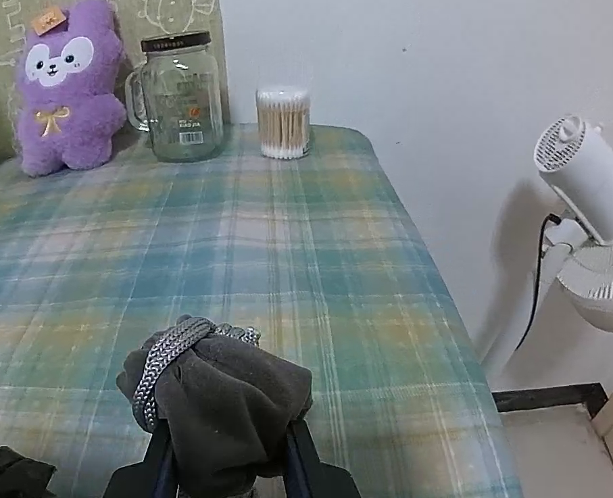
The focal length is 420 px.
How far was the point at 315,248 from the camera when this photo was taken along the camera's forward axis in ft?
0.990

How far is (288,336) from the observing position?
8.92 inches

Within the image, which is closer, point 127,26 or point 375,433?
point 375,433

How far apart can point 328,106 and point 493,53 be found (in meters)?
0.253

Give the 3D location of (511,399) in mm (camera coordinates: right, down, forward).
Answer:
(570, 367, 978)

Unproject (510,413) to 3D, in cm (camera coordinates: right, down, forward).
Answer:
(59.7, 42.3, 101.3)

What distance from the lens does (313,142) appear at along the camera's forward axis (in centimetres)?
48.7

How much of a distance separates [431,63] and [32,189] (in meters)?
0.520

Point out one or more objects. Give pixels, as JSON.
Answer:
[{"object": "silver braided cord", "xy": [164, 357]}]

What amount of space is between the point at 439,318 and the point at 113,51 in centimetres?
43.9

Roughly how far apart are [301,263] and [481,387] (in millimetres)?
143

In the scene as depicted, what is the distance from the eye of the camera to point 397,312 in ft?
0.816

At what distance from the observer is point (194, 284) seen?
0.260 metres

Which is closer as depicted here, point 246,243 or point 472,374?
point 472,374

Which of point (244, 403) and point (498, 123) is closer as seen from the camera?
point (244, 403)

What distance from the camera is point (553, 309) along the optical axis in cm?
80.5

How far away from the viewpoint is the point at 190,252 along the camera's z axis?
29.0 centimetres

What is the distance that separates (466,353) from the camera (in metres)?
0.224
